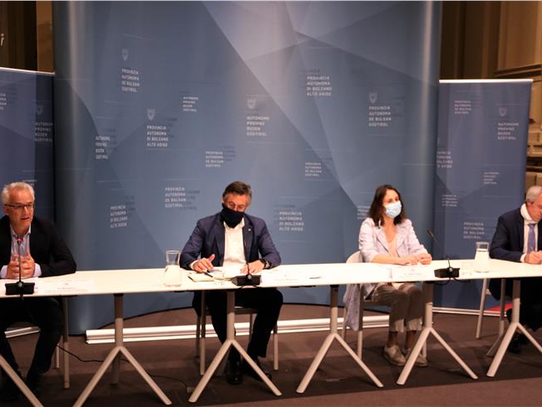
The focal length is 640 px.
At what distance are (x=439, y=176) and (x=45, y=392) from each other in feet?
11.6

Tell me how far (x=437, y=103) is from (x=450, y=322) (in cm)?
181

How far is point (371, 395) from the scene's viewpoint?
364 cm

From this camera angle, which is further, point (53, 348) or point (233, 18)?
point (233, 18)

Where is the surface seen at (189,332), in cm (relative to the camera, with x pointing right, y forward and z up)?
(-61, 476, -95)

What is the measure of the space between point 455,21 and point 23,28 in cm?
477

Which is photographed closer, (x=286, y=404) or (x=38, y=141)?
(x=286, y=404)

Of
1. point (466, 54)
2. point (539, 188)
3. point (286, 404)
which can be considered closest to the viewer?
point (286, 404)

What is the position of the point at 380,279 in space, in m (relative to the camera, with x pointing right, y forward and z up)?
(0.61, 3.57, -0.42)

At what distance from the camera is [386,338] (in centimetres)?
480

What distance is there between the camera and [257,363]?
154 inches

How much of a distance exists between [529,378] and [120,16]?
377 cm

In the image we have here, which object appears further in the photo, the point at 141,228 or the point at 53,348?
the point at 141,228

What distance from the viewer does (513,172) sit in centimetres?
540

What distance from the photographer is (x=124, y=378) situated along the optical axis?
12.6ft

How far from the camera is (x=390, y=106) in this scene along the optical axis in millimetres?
5382

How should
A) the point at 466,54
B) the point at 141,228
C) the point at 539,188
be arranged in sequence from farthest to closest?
the point at 466,54
the point at 141,228
the point at 539,188

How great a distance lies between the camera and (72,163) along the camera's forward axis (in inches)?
181

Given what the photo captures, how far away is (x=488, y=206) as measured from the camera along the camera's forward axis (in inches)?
214

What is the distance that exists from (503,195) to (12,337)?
405cm

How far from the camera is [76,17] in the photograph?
14.9 ft

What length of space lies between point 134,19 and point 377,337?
3038 millimetres

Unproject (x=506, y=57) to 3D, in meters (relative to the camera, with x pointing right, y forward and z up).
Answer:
(2.46, 6.71, 1.52)
